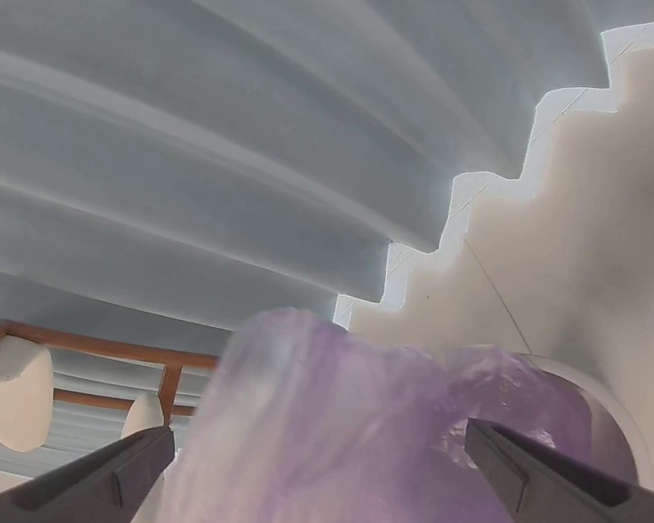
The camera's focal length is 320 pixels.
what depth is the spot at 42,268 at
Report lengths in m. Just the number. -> 0.439
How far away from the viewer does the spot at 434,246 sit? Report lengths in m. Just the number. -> 0.573
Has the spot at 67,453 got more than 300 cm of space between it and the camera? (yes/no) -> no
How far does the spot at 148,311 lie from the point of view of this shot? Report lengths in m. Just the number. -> 0.549
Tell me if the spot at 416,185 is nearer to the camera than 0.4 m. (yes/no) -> no
